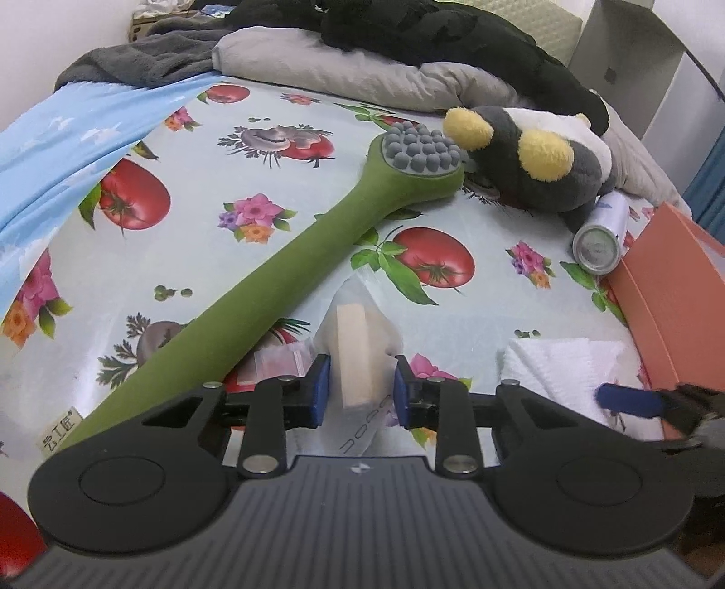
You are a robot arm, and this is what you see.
The depth of pixel [389, 60] is 0.492 meters.
Of pixel [267, 398] and the floral sheet at pixel [191, 245], the one with the larger depth is the floral sheet at pixel [191, 245].
Pixel [196, 417] has a depth from the camera of 0.074 meters.
The camera is separated from pixel [268, 333] by 0.189 meters.
